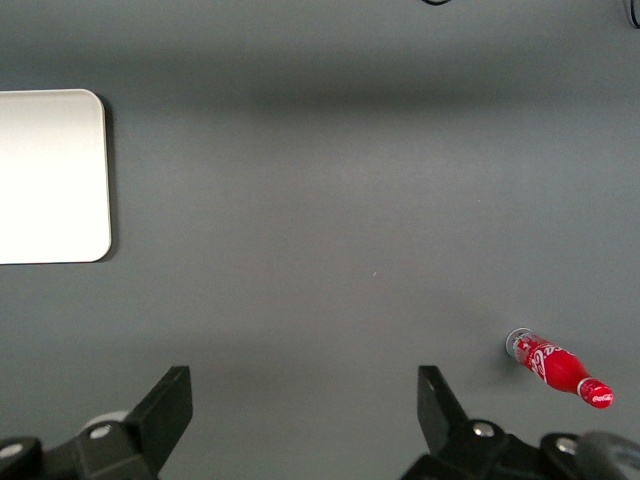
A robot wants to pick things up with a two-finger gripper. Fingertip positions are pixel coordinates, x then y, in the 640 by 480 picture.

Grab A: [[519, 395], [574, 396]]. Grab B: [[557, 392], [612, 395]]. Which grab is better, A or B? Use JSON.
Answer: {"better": "B", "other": "finger_hits_object"}

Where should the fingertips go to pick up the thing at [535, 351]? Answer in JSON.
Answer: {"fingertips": [[563, 394], [602, 374]]}

